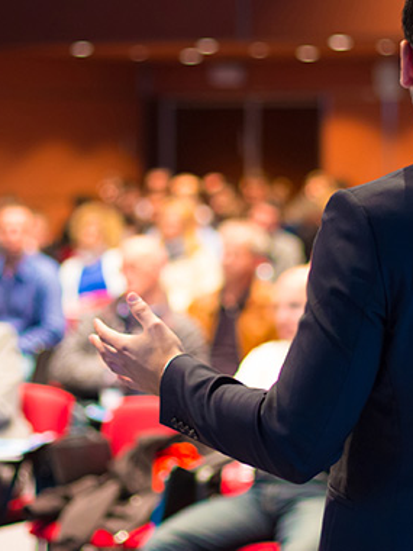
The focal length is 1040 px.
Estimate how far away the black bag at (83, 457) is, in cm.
382.4
